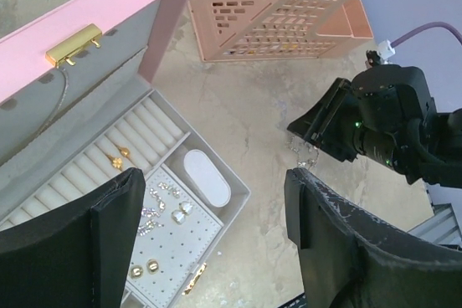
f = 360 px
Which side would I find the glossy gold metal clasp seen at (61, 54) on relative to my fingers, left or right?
left

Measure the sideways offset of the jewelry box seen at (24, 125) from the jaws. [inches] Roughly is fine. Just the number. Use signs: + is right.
-6

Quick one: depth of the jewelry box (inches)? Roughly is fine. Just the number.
10

